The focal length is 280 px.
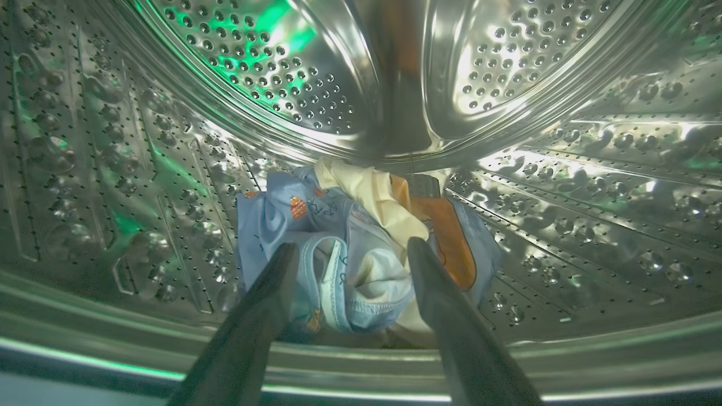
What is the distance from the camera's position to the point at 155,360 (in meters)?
0.13

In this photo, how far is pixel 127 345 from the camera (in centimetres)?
12.9

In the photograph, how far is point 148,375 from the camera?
4.81 inches
